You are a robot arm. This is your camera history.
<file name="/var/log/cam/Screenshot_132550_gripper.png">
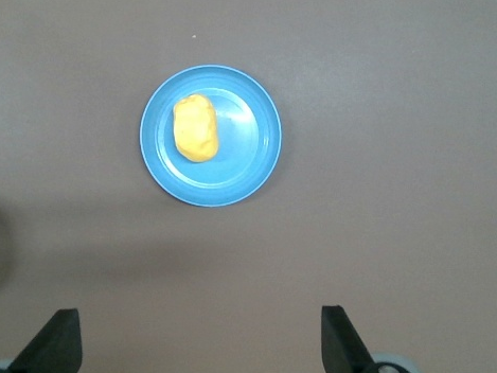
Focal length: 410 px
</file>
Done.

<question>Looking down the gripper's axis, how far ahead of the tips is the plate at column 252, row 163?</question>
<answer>423 mm</answer>
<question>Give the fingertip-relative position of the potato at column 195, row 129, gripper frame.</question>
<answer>left: 28 mm, then up: 63 mm, then forward: 386 mm</answer>
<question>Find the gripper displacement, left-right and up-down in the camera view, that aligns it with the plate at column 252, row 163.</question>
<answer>right: 49 mm, then up: 13 mm</answer>
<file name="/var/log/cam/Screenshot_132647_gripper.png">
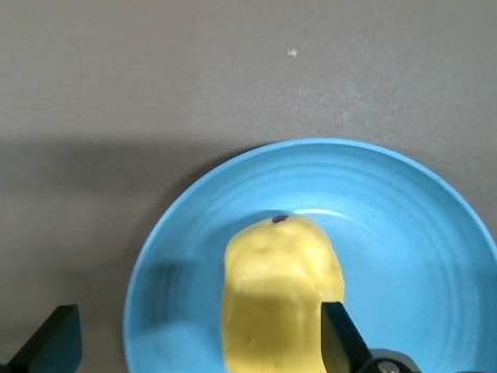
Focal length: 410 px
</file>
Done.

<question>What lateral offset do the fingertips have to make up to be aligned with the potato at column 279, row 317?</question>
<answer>right: 33 mm</answer>
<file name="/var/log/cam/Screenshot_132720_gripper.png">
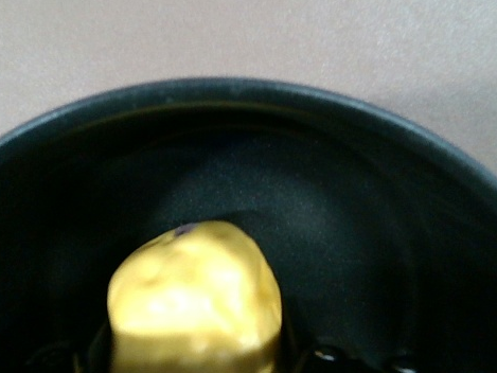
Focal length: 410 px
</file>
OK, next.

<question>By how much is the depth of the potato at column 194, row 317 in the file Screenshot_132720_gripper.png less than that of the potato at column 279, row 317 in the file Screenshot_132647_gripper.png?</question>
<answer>55 mm</answer>
